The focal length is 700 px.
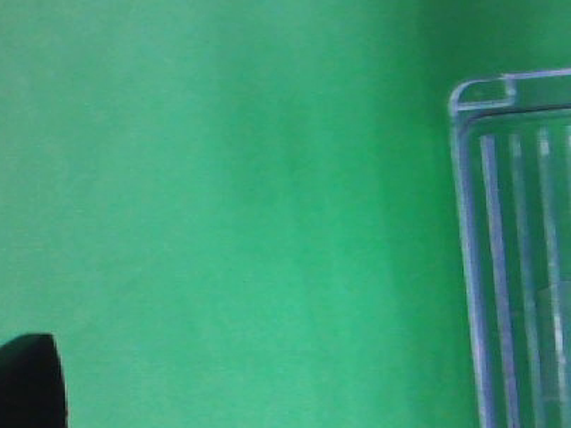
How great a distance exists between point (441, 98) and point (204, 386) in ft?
0.523

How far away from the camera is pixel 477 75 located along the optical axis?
0.276 metres

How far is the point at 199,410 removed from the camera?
31.1cm

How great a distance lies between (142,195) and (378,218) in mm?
100

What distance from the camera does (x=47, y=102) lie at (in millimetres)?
299

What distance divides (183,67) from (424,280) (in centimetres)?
13.4

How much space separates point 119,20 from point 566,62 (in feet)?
0.596

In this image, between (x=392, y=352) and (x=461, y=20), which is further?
(x=392, y=352)

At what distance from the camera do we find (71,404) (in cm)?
31.7

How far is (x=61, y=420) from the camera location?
124 mm

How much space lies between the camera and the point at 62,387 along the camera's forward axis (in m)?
0.122

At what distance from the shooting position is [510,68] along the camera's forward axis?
274 millimetres

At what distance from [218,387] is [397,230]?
0.340 feet

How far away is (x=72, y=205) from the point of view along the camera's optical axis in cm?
30.4

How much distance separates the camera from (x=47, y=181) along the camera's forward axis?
11.97 inches

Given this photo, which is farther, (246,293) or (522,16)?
(246,293)

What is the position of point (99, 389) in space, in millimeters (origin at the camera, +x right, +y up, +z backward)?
(-80, -76, -315)

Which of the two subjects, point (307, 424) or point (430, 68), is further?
point (307, 424)

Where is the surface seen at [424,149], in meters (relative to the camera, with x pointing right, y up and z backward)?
(0.057, 0.027, -0.283)

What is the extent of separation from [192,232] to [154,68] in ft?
0.229

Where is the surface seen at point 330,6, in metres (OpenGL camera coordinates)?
(0.018, 0.084, -0.279)
